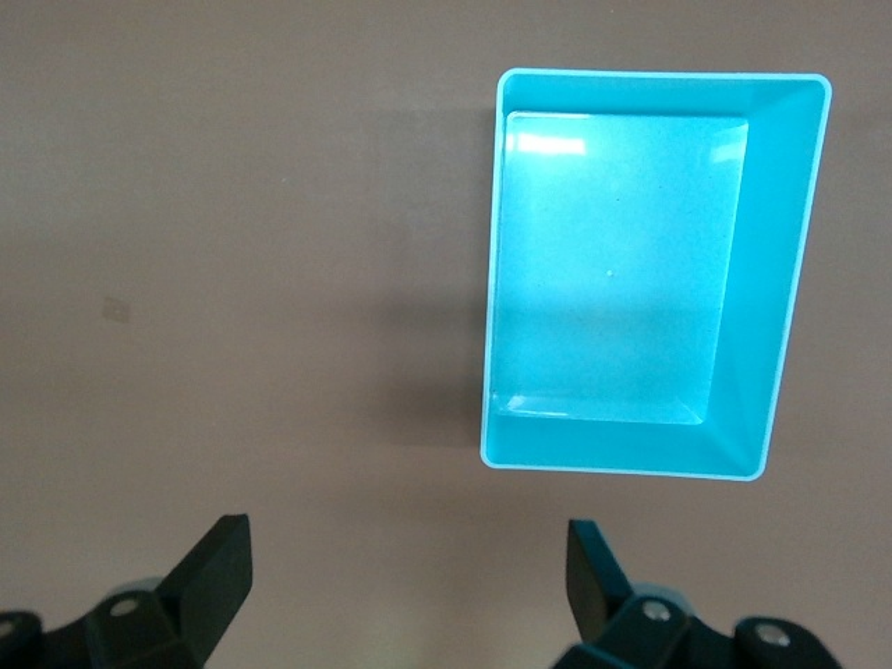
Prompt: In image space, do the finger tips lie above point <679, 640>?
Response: Yep.

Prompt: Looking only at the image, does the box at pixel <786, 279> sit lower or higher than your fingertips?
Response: Higher.

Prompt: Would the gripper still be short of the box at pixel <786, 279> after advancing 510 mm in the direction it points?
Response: Nope.

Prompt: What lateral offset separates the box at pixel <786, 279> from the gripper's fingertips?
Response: Right 281 mm.

